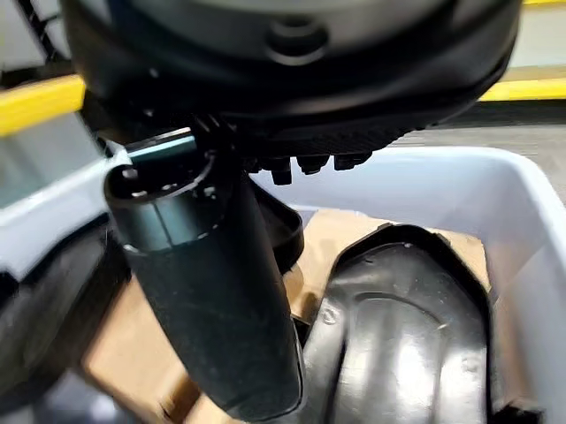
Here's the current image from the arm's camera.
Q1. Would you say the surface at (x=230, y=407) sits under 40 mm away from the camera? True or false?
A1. False.

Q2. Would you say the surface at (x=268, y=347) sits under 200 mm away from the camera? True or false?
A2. True.

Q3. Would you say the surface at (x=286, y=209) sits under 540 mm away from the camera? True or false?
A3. True.

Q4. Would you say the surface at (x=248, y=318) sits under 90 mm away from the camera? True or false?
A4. True.

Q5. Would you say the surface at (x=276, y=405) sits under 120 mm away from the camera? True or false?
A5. True.

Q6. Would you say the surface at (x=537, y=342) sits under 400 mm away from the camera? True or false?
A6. True.

